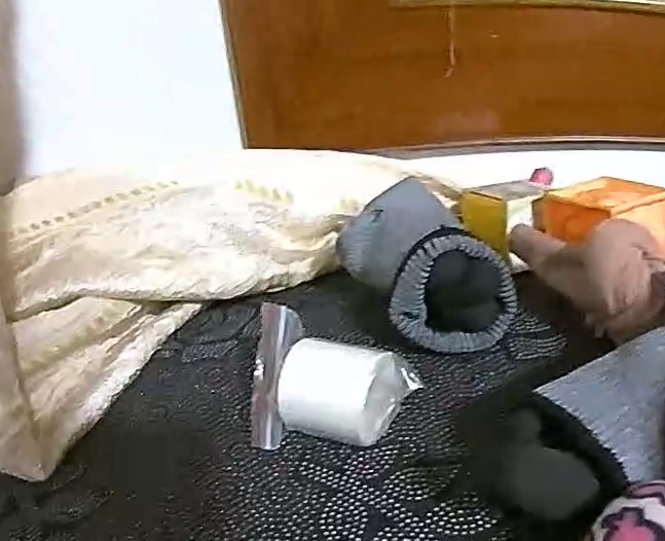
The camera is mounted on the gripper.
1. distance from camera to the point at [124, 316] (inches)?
12.8
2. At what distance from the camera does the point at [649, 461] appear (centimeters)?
17.6
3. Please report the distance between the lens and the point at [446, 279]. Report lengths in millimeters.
268
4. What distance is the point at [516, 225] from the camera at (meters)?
0.324
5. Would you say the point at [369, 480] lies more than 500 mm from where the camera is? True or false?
False.
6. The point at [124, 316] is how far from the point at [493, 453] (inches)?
8.0
